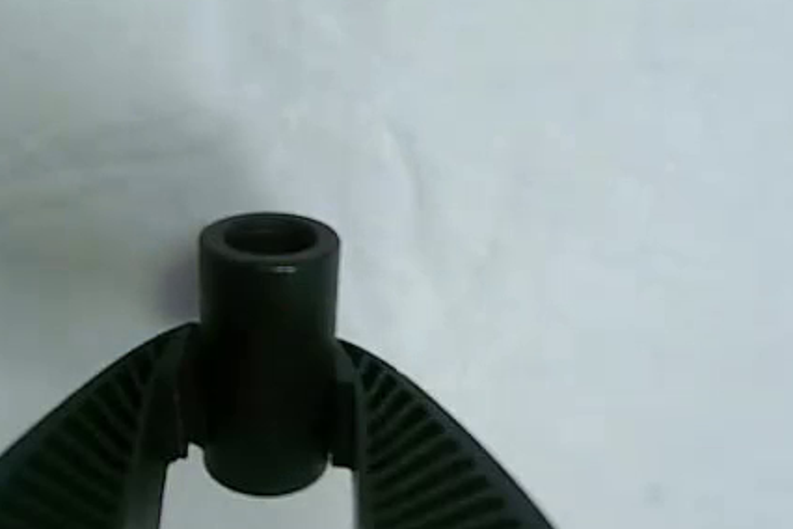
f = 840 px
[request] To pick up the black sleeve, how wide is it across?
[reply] approx. 21 mm
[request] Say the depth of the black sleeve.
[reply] approx. 115 mm
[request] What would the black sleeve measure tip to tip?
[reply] approx. 42 mm
